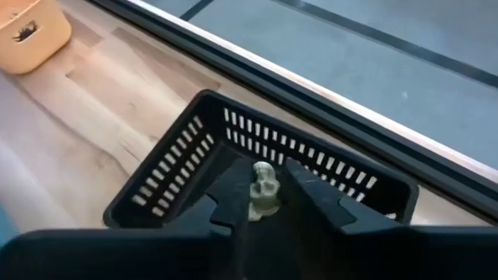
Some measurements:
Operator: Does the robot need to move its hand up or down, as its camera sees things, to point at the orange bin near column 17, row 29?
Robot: In this camera frame, the fingers aim at the orange bin near column 17, row 29 once they move up.
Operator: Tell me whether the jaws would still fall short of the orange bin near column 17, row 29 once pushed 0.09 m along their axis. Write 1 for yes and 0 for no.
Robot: 1
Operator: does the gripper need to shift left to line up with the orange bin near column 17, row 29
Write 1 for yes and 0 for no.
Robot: 1
